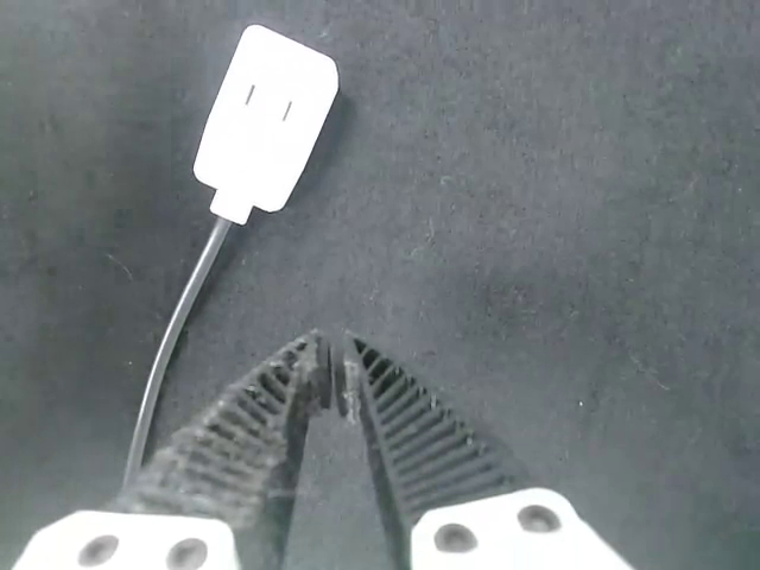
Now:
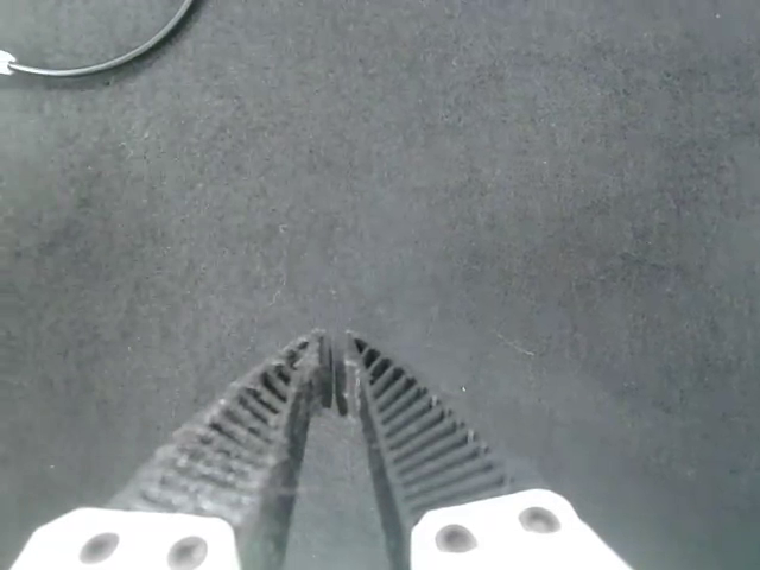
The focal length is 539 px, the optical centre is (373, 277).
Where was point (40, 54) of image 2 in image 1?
out of view
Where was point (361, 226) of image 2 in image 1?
[525, 203]
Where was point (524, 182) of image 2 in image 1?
[711, 208]
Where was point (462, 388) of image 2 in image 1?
[577, 404]
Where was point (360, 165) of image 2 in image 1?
[544, 137]
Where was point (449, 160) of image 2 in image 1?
[640, 160]
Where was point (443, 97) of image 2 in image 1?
[656, 90]
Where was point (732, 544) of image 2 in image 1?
out of view
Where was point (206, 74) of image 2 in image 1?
out of view
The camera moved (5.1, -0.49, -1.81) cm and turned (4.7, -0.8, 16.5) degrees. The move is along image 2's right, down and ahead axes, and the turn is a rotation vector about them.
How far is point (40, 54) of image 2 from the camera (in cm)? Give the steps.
Same point in image 1: out of view, so can't triangulate
Estimated depth: about 20.5 cm
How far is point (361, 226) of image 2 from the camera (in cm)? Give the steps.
Same point in image 1: (525, 203)
Lens distortion: small
With the camera's turn undone = (525, 203) rotated by (-4.7, 0.8, -16.5) degrees = (510, 206)
Parallax in x = 510 - 361 = 149 px
Pixels from centre = 510 - 373 = 137 px
Depth = (focal length * move right - pixels from centre * move ahead) / parallax = (539 * 5.1 - 137 * (-1.81)) / 149 = (2748.9 - (-247.97)) / 149 = 2996.87 / 149 = 20.1 cm
